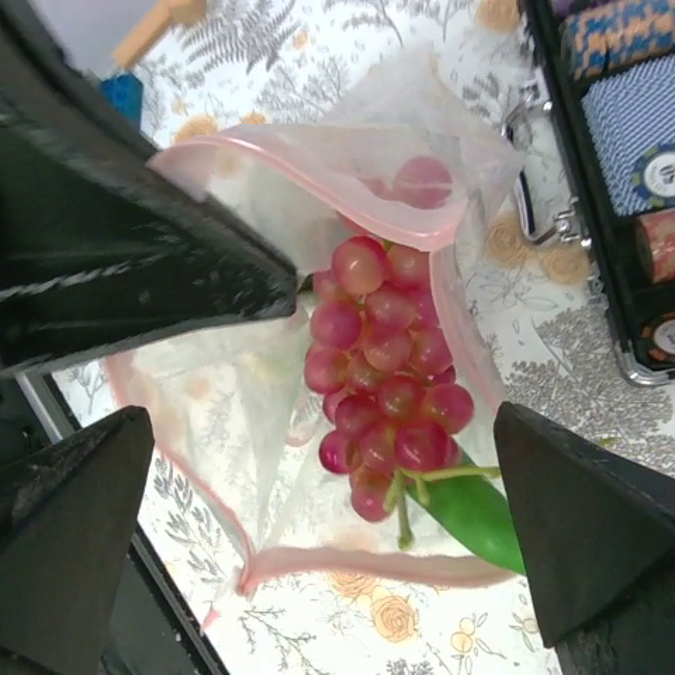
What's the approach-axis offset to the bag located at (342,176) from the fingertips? 50 millimeters.
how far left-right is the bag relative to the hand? 5 millimeters to the right.
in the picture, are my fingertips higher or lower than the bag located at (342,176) Lower.
